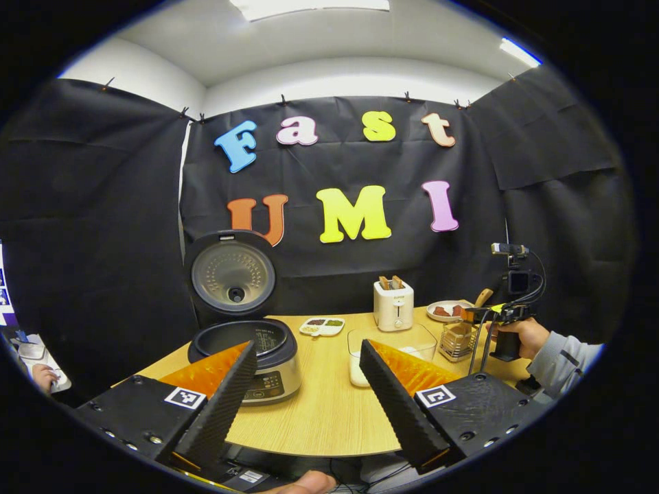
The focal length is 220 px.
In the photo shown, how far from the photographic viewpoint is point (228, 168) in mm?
1029

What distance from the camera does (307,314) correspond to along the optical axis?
39.16 inches

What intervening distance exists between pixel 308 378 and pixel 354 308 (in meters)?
0.59

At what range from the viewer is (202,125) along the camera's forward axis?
1012 mm

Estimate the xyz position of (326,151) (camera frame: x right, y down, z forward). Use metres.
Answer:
(-0.008, -0.549, 1.023)

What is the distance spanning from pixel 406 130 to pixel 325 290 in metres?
1.07

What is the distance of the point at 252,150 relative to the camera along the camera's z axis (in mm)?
1028

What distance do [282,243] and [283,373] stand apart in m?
0.76

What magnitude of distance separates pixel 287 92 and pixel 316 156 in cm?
68.0

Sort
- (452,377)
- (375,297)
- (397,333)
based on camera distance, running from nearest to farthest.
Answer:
1. (452,377)
2. (397,333)
3. (375,297)

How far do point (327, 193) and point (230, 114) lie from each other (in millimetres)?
889

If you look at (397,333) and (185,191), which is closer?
(397,333)

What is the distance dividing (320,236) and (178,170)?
0.92 m

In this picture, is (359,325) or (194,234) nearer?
(359,325)

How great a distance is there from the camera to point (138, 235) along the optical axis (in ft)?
2.45

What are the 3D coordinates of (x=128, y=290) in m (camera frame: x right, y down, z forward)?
(-0.912, 0.227, 0.668)

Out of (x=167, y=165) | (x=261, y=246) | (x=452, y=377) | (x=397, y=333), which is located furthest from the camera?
(x=167, y=165)

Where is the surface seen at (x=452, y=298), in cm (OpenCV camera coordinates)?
(62.1, 28.6, 94.8)

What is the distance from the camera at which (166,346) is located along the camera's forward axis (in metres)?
0.78

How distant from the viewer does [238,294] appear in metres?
0.50

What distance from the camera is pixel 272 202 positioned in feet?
3.34

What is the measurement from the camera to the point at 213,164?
3.365 ft
